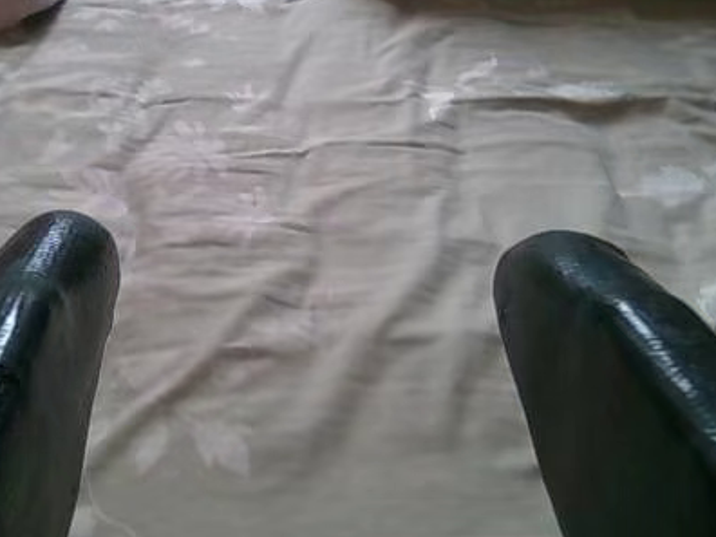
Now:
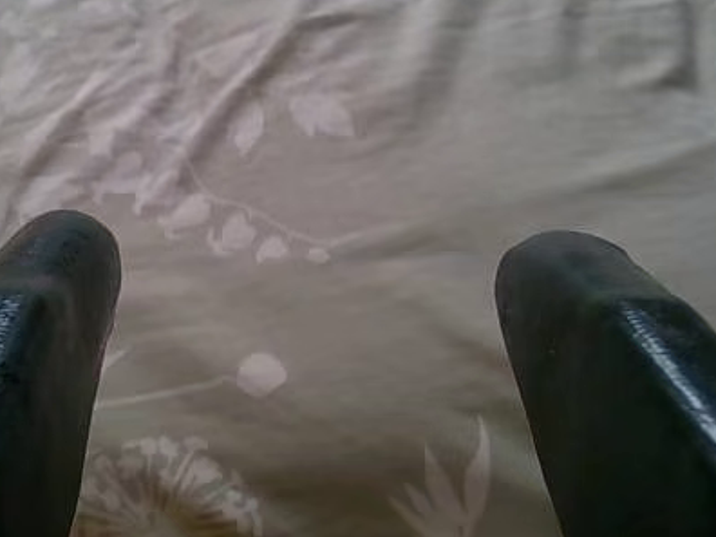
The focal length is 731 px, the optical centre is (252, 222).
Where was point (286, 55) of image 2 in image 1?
[201, 378]
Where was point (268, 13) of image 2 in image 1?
[194, 333]
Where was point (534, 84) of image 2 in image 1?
[421, 451]
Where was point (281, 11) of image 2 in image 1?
[205, 334]
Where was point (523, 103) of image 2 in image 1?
[408, 469]
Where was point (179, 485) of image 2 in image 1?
out of view
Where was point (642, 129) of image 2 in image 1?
[513, 516]
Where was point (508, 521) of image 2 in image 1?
out of view
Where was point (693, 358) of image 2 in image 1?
on the gripper
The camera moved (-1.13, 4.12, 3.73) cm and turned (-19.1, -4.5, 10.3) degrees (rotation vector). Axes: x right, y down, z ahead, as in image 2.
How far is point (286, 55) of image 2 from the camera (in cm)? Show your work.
Same point in image 1: (201, 378)
Lens distortion: small
Without the rotation = (201, 378) rotated by (19.1, 4.5, -10.3) degrees = (265, 134)
Shift in y = 134 − 55 = 79 px
Pixels from centre = 134 − 222 = -88 px
Depth = (focal length × move down − pixels from centre × move ahead) ÷ shift = (731 × 4.12 − (-88) × 3.73) ÷ 79 = (3011.72 − (-328.24)) ÷ 79 = 3339.96 ÷ 79 = 42.3 cm
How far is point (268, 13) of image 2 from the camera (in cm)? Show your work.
Same point in image 1: (194, 333)
Lens distortion: small
Without the rotation = (194, 333) rotated by (19.1, 4.5, -10.3) degrees = (250, 92)
Shift in y = 92 − 13 = 79 px
Pixels from centre = 92 − 222 = -130 px
Depth = (focal length × move down − pixels from centre × move ahead) ÷ shift = (731 × 4.12 − (-130) × 3.73) ÷ 79 = (3011.72 − (-484.9)) ÷ 79 = 3496.62 ÷ 79 = 44.3 cm
